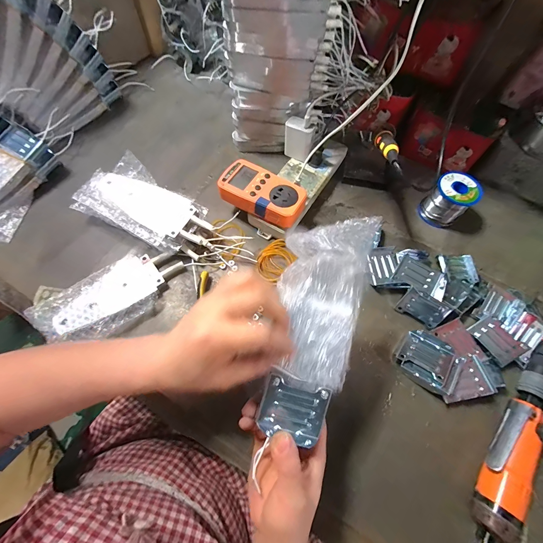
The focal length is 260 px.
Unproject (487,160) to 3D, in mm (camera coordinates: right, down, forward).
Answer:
(384, -198, 466)

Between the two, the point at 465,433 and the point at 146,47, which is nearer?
the point at 465,433

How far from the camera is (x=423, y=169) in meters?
0.498

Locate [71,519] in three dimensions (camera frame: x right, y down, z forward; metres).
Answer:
(-0.148, 0.183, 0.194)

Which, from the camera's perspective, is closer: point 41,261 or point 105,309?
point 105,309

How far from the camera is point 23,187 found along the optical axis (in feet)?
1.380

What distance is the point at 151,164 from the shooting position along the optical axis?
480 millimetres

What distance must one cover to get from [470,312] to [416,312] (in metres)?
0.084

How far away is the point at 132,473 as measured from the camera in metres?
0.321

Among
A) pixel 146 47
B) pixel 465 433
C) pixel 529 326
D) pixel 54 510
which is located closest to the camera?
pixel 54 510

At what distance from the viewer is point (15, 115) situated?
43.9 centimetres

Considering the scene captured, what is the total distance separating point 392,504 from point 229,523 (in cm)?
20.0

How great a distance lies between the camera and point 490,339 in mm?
357

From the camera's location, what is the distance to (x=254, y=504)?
239mm

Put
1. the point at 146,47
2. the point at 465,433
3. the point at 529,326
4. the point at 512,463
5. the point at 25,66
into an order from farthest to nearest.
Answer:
the point at 146,47 → the point at 25,66 → the point at 529,326 → the point at 465,433 → the point at 512,463

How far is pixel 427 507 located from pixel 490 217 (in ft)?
1.522

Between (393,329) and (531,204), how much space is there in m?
0.395

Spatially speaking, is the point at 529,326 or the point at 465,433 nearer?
the point at 465,433

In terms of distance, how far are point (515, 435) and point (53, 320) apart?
566mm

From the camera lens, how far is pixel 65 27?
1.364 ft

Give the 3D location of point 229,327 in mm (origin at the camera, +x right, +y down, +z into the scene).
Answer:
(-31, 41, 195)

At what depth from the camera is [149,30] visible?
0.582 meters

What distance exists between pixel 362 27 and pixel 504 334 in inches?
21.35
